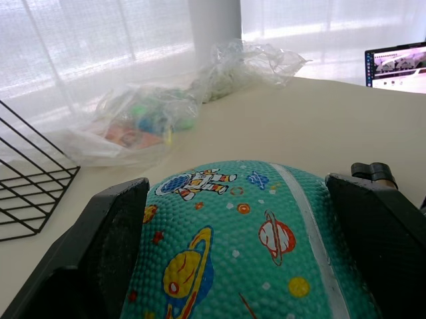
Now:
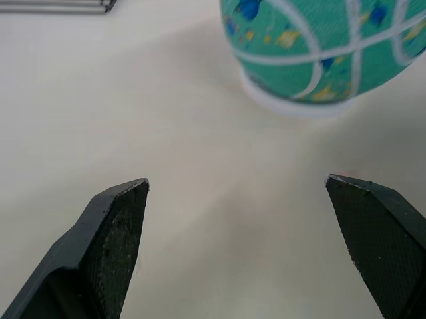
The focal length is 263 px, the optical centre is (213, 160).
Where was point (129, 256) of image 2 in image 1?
on the gripper
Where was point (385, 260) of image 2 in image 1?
on the gripper
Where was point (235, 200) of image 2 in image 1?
out of view
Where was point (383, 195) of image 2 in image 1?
on the gripper
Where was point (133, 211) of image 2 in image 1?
on the gripper
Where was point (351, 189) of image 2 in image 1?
on the gripper
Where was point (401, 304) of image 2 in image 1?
on the gripper
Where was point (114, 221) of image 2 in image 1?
on the gripper
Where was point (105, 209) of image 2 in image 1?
on the gripper
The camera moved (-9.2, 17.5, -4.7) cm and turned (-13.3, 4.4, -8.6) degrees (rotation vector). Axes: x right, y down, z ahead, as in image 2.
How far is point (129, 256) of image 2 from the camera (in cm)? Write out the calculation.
Match in image 1: it moves with the camera, so can't triangulate
Estimated depth: about 7.9 cm
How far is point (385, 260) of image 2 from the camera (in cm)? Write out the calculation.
Match in image 1: it moves with the camera, so can't triangulate
Estimated depth: about 6.8 cm
